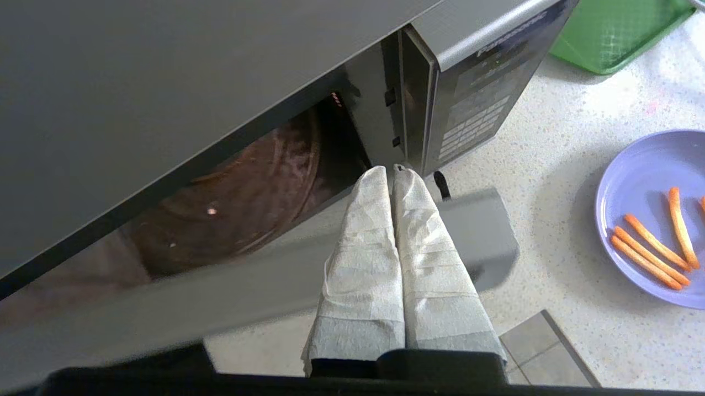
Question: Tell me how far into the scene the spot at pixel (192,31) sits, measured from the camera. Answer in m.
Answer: 0.182 m

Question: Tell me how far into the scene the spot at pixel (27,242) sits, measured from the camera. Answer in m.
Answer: 0.177 m

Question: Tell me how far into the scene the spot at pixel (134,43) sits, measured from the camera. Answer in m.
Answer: 0.186 m

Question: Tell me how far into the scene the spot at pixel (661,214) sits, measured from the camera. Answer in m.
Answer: 0.402 m

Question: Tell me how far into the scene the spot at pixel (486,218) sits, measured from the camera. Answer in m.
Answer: 0.143 m

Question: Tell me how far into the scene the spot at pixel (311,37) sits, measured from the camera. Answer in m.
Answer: 0.171 m

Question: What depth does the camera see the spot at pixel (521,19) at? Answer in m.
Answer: 0.175 m

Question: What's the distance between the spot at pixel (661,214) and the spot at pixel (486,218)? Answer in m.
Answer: 0.396 m

